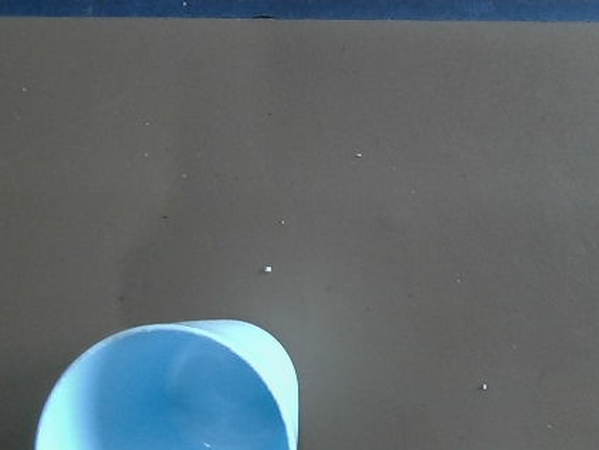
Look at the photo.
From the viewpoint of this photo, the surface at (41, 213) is 0.288 m away.
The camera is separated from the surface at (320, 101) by 0.272 m.
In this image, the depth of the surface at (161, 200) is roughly 0.281 m.
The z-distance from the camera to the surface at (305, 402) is 0.273 m.
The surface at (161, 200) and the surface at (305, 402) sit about 0.103 m from each other.
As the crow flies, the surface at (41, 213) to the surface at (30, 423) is 0.089 m.
